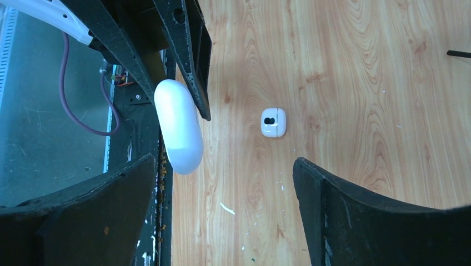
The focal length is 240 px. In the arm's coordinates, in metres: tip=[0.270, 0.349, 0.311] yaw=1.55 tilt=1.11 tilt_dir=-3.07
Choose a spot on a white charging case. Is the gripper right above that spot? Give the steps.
White charging case: pixel (175, 107)
Where the gripper would land: (262, 177)
Gap right in the image ≈ -0.028 m
Gap up in the image ≈ 0.032 m
Image right, in the arm's axes = (cos(yaw), sin(yaw)) = (cos(1.55), sin(1.55)) = (0.021, 1.000)
Image up, in the arm's axes = (-sin(yaw), cos(yaw)) = (-1.000, 0.021)
Move = gap right × image right + gap up × image up = -0.028 × (0.021, 1.000) + 0.032 × (-1.000, 0.021) = (-0.033, -0.027) m
New position = tip + move = (0.270, 0.349) + (-0.033, -0.027) = (0.237, 0.322) m
Distance to move = √((-0.033)² + (-0.027)²) = 0.043 m
Lined up (within 0.02 m)? 0.043 ≥ 0.02, so no
